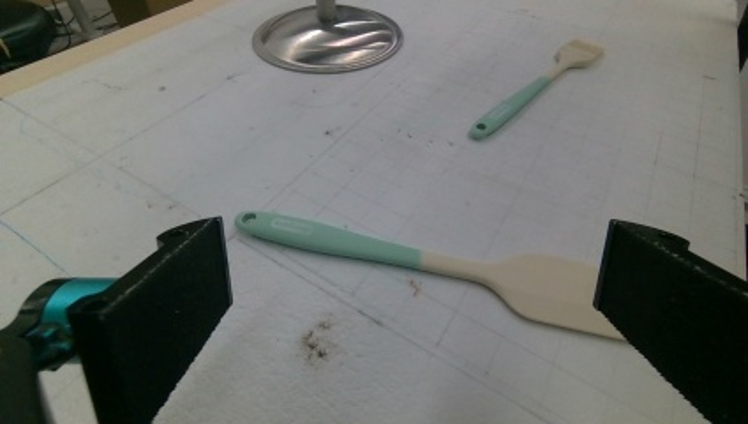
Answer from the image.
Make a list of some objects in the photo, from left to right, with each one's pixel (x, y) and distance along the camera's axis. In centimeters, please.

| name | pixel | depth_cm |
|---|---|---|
| round metal stand | [325, 37] | 36.9 |
| green and beige spatula | [551, 290] | 19.4 |
| green and beige spatula | [574, 53] | 35.4 |

